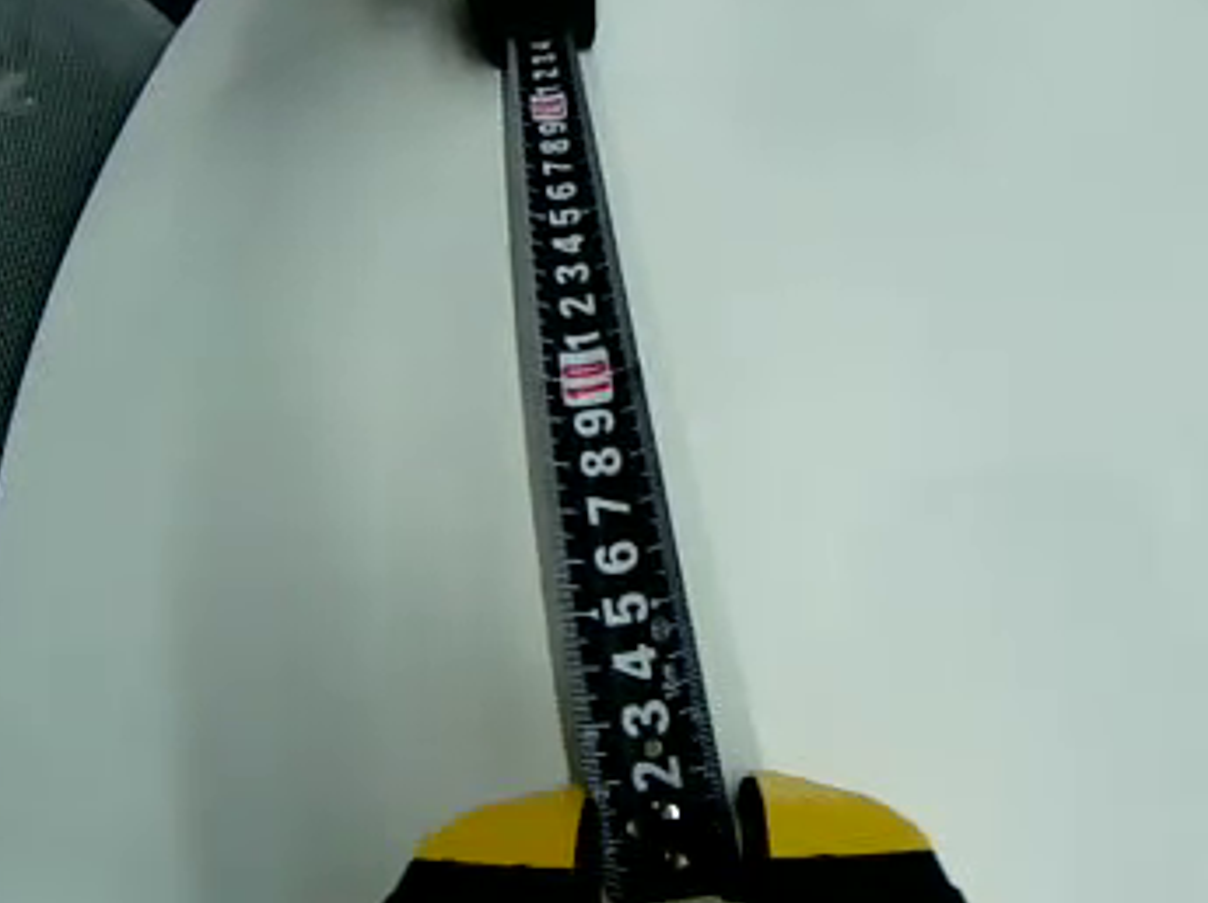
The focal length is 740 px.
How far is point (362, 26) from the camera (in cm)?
26.3
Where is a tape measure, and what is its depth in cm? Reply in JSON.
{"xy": [632, 677], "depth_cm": 12.1}
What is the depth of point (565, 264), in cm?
17.5
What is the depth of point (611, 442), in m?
0.147
